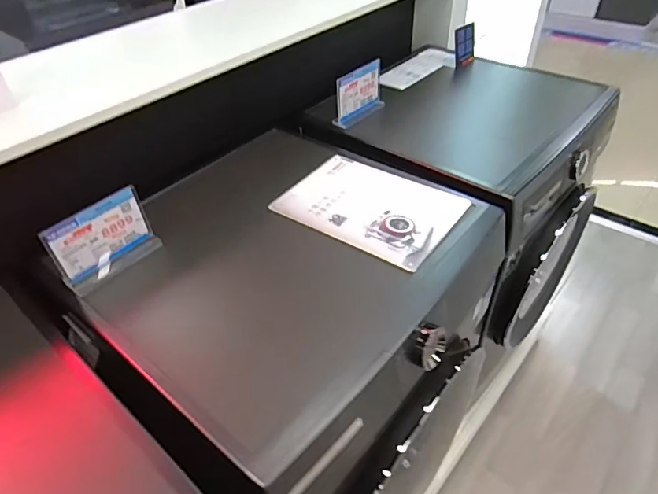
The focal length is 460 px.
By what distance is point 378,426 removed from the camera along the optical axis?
637 mm

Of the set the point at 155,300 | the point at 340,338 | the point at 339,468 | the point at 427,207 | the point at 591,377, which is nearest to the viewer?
the point at 339,468

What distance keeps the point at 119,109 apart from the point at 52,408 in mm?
539

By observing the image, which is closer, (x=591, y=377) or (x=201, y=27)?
(x=201, y=27)

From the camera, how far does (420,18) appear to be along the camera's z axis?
4.882 feet

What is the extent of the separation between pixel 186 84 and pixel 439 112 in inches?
33.18

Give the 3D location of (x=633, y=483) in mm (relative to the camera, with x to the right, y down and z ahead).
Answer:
(916, 710, 1373)

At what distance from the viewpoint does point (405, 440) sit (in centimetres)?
68.7

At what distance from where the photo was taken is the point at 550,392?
163.3cm

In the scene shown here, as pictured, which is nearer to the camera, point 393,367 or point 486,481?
point 393,367

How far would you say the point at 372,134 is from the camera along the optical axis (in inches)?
45.20

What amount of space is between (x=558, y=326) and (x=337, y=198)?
1.315 m

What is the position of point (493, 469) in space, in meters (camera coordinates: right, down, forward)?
(0.493, 0.668, 1.374)

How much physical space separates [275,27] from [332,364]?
3.467 ft

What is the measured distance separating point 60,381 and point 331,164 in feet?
2.112

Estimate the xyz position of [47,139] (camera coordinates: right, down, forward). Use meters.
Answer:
(-0.482, -0.184, 0.784)

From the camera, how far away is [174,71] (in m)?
1.268

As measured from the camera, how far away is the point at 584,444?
1.454m

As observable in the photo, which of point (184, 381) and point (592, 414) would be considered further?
point (592, 414)

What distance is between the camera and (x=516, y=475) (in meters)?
1.369

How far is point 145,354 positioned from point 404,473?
603mm

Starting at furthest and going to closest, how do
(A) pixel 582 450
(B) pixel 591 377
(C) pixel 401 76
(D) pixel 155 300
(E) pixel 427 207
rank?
(B) pixel 591 377, (A) pixel 582 450, (C) pixel 401 76, (D) pixel 155 300, (E) pixel 427 207

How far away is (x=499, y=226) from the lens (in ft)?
2.668
